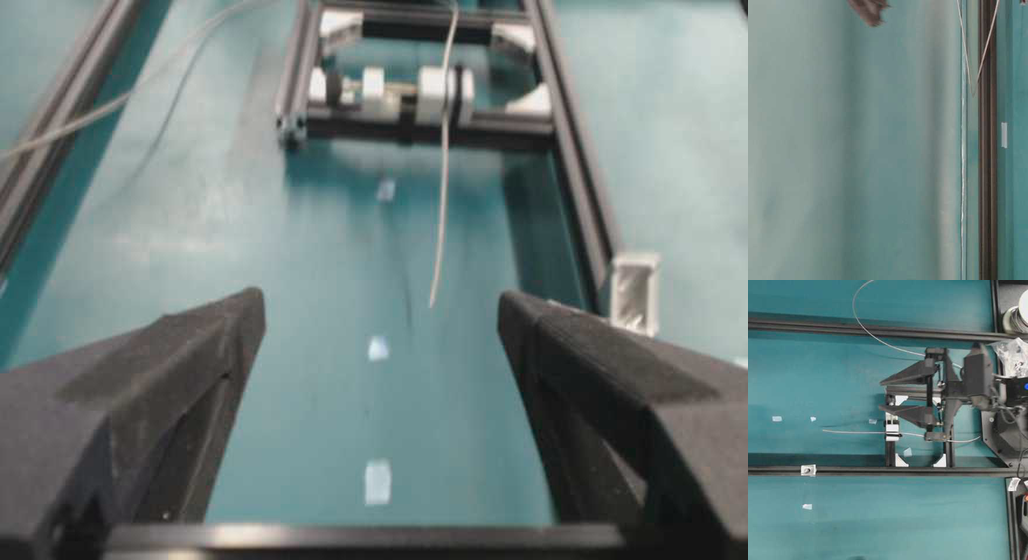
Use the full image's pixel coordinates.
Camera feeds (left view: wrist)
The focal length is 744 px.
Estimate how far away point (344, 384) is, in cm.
34.6
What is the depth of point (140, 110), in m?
0.50
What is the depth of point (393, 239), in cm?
41.7
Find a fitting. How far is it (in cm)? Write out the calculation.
Pixel: (636, 293)
Edges: (611, 293), (658, 294)
Span in the image = √((658 − 611)² + (294 − 293)²) = 47 px
Actual span ≈ 2.1 cm
Depth = focal length × actual span / span in the image = 744 × 2.1 / 47 = 33.2 cm
